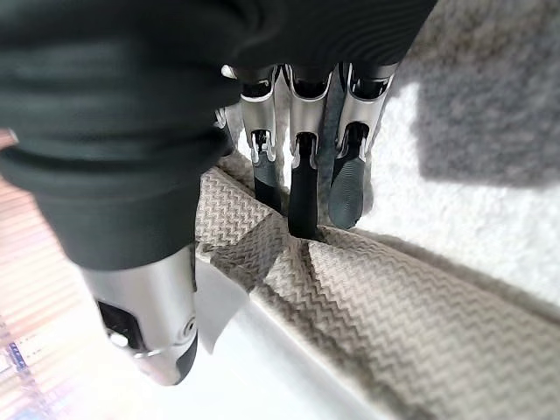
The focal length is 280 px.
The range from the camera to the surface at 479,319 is 10 cm.
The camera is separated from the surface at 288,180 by 16 cm.
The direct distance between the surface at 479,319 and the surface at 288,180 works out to 10 cm.
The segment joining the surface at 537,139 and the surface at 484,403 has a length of 8 cm.
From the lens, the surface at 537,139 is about 9 cm away.
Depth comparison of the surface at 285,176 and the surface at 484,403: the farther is the surface at 285,176.
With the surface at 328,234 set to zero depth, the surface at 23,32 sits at -10 cm.
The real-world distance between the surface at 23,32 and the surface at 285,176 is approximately 13 cm.
